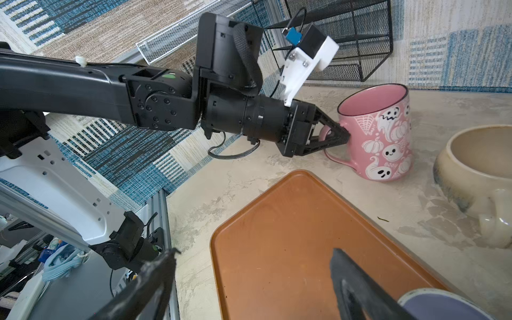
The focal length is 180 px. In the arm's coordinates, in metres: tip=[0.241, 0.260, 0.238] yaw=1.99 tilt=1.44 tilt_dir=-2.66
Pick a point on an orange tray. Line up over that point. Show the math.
Orange tray: pixel (271, 247)
Where the gripper would land: below the picture
Error right in the picture ≈ -0.063 m
Error up in the picture ≈ 0.138 m
Picture right, in the arm's axes = (cos(yaw), sin(yaw)) = (cos(1.99), sin(1.99)) = (-0.407, 0.913)
Picture up, in the arm's axes = (-sin(yaw), cos(yaw)) = (-0.913, -0.407)
Move = error right * picture right + error up * picture up = -0.063 * (-0.407, 0.913) + 0.138 * (-0.913, -0.407) = (-0.100, -0.114) m
Target = tip + move = (0.241, 0.260) + (-0.100, -0.114) = (0.141, 0.146) m
Length of the move = sqrt((-0.100)^2 + (-0.114)^2) = 0.152 m
Lined up before moving (within 0.02 m)? 0.152 >= 0.02, so no
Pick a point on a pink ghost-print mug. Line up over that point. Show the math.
Pink ghost-print mug: pixel (377, 117)
Where the gripper would land: below the picture
Error right in the picture ≈ 0.149 m
Error up in the picture ≈ 0.167 m
Picture right, in the arm's axes = (cos(yaw), sin(yaw)) = (cos(1.99), sin(1.99)) = (-0.407, 0.913)
Picture up, in the arm's axes = (-sin(yaw), cos(yaw)) = (-0.913, -0.407)
Move = error right * picture right + error up * picture up = 0.149 * (-0.407, 0.913) + 0.167 * (-0.913, -0.407) = (-0.213, 0.068) m
Target = tip + move = (0.241, 0.260) + (-0.213, 0.068) = (0.028, 0.328) m
Length of the move = sqrt((-0.213)^2 + 0.068^2) = 0.224 m
Lined up before moving (within 0.02 m)? 0.224 >= 0.02, so no
